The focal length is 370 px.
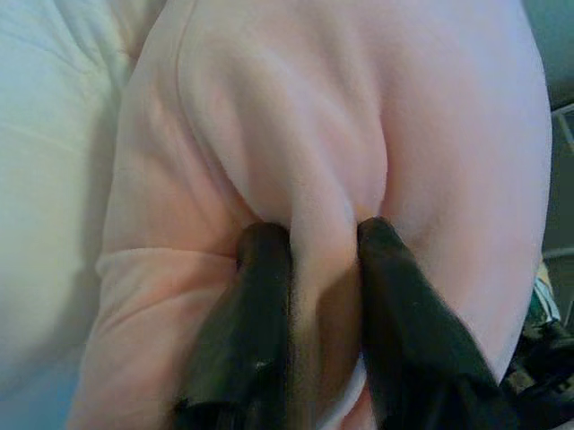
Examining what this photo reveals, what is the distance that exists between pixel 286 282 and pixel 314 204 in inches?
0.75

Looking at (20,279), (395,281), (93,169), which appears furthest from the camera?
(93,169)

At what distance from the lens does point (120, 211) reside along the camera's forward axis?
0.357ft

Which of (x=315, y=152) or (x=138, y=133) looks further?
(x=138, y=133)

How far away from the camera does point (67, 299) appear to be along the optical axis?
0.474 feet

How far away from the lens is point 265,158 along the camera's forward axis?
3.50 inches

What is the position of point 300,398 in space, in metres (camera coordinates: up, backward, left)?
(-0.036, -0.074, -0.002)

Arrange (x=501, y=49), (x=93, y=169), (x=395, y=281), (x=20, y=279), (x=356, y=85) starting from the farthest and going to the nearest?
1. (x=93, y=169)
2. (x=20, y=279)
3. (x=501, y=49)
4. (x=356, y=85)
5. (x=395, y=281)

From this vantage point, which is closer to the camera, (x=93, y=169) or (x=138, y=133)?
(x=138, y=133)

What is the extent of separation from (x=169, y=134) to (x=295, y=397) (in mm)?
71

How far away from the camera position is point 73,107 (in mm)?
169

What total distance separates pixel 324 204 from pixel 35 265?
12.1cm

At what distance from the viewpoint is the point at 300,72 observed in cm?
8.7

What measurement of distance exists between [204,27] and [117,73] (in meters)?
0.115

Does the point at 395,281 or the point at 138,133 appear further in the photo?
the point at 138,133

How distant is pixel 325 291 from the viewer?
7.8 cm

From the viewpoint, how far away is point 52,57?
0.554 ft

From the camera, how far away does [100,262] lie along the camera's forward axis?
112 mm

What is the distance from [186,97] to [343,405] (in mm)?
81

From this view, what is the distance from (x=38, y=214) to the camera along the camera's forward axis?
146 millimetres

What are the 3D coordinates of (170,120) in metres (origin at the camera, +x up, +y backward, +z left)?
(0.026, -0.098, 0.032)

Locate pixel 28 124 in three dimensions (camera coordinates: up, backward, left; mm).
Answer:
(39, -153, 109)

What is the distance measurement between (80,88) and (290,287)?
0.515 ft
